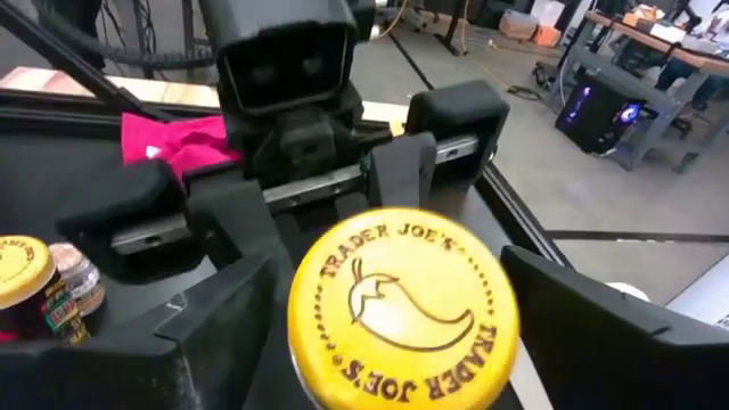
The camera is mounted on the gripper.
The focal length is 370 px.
Query: Find the distance between the point at x=450, y=82 and the point at x=48, y=202. Measure in meters. No need to be exact. Tell me briefly.
Result: 3.5 metres
Query: In this picture, how far from the camera is the point at x=538, y=66 (meters)? No need to be exact. Tell me briefly.
Result: Looks like 3.9 metres.
Query: I'd like to know how much farther the point at x=379, y=41 is than the point at x=450, y=82 from where the camera is. Measure in meters. No need to be exact. Answer in a sentence.
Result: That's about 0.7 metres.
Query: Estimate the camera's range to the point at x=554, y=49. Measure in meters. No need to be exact. Tell me briefly.
Result: 5.1 metres from the camera.
